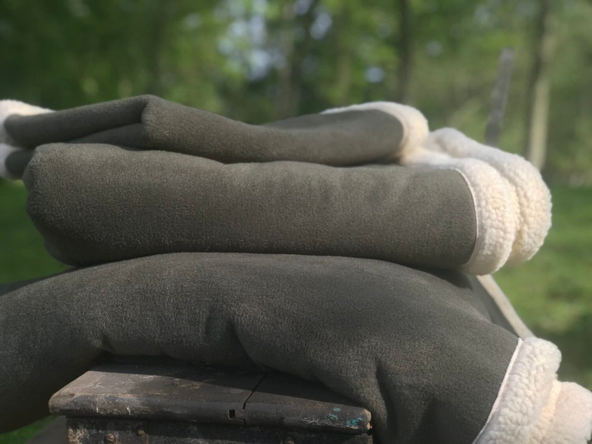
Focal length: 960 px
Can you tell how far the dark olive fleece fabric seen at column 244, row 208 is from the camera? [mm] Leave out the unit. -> 819
